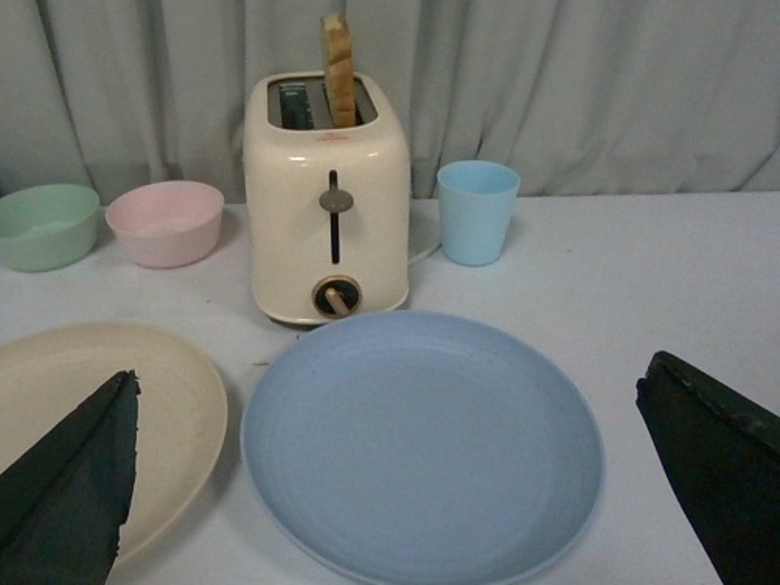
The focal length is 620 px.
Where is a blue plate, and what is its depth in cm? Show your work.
Pixel: (423, 464)
Opposite edges: (265, 373), (580, 531)
Size in the image = √((580 − 265)² + (531 − 373)²) = 352 px
True size ≈ 21.8 cm
Depth = focal length × true size / size in the image = 620 × 21.8 / 352 = 38.4 cm
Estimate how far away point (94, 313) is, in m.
0.560
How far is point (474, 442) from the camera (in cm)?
41.2
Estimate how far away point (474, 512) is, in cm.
36.7
